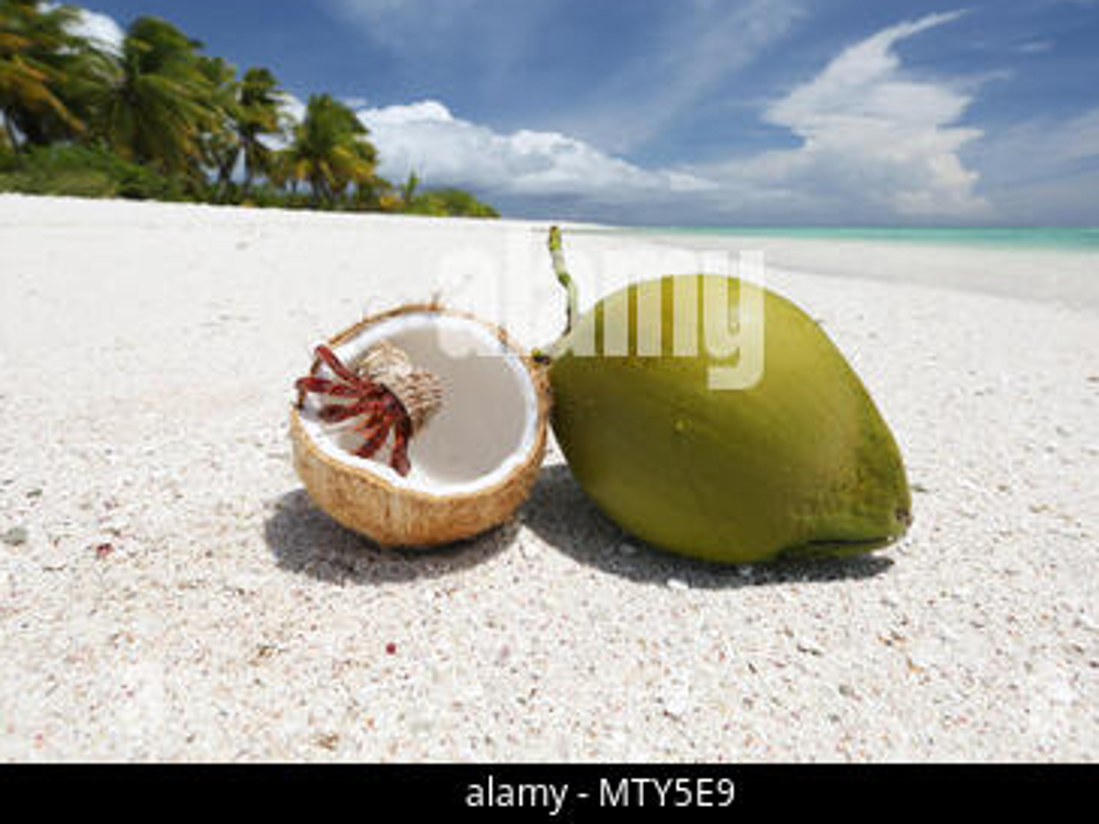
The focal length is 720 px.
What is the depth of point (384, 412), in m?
0.464
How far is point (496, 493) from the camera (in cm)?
44.2
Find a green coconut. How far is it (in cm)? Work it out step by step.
Location: (723, 424)
Edge pixels: (563, 339), (907, 523)
Size in pixels = sqrt((907 - 563)^2 + (523 - 339)^2) = 390 px
Real size: about 24.0 cm
Distance = focal length * real size / size in pixels = 720 * 24.0 / 390 = 44.3 cm
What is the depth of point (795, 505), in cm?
43.3
